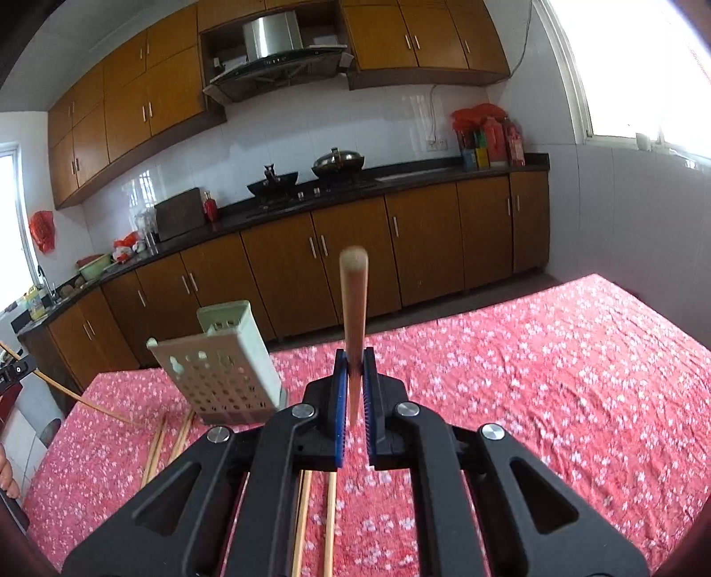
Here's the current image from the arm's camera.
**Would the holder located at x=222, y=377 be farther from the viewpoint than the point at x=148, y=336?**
no

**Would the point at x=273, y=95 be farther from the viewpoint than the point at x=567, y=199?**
yes

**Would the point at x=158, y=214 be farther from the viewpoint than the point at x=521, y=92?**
yes

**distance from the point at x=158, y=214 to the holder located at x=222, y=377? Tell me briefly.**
My estimate is 1.97 m.

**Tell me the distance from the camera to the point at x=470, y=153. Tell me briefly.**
1.63 m from the camera.

